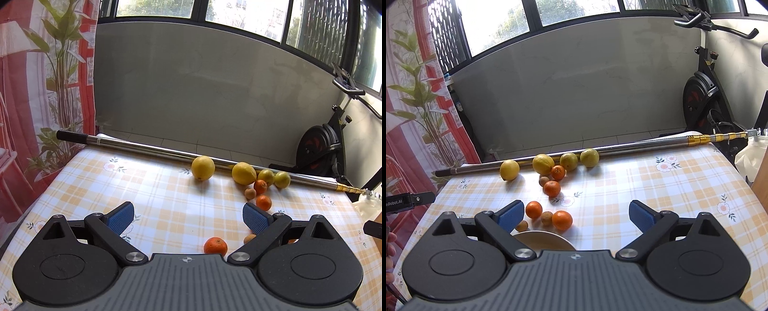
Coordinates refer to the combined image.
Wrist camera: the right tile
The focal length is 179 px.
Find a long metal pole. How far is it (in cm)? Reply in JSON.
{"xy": [624, 146], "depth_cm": 45.9}
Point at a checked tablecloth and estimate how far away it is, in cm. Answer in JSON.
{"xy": [648, 182], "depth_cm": 36.1}
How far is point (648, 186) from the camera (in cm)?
35.1
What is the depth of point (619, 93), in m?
1.308
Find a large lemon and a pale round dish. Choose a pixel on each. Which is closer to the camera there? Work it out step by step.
Large lemon: pixel (509, 170), depth ≈ 46.4 cm
Pale round dish: pixel (543, 240), depth ≈ 28.4 cm
Comparison: 28.4 < 46.4
Closer: pale round dish
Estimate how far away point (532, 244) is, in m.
0.287
